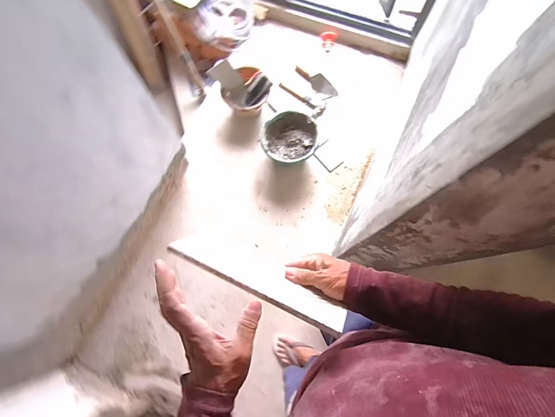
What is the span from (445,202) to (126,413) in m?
1.278

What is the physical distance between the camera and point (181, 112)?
1.804 metres

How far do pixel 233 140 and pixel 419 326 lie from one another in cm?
129.8

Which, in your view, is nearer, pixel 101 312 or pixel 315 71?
pixel 101 312

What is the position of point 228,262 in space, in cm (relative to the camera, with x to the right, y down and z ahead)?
(-22.5, 24.6, 131.5)

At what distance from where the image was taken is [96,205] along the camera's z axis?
3.130ft

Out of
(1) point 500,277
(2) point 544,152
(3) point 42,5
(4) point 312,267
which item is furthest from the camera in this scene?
(1) point 500,277

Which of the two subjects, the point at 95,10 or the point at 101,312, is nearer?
the point at 101,312

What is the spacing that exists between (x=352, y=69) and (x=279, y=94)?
1.355ft

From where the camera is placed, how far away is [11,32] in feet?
1.915

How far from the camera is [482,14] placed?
0.451 meters

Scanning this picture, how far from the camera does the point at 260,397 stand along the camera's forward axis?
1182 mm

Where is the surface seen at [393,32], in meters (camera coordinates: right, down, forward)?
(0.569, -0.868, 1.417)

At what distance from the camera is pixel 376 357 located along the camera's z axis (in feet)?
1.096

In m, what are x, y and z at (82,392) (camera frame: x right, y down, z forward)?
(-0.713, 0.671, 1.050)

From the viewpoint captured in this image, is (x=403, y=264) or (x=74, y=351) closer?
(x=403, y=264)

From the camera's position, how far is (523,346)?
0.304 m

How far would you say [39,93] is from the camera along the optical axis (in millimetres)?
662

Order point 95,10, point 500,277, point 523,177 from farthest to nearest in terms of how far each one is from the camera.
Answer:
point 95,10 > point 500,277 > point 523,177

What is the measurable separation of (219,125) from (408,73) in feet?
3.163

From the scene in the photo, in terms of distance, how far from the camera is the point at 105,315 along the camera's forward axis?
125.9 centimetres

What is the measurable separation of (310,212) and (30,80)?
3.541 feet

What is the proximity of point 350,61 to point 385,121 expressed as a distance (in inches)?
16.72
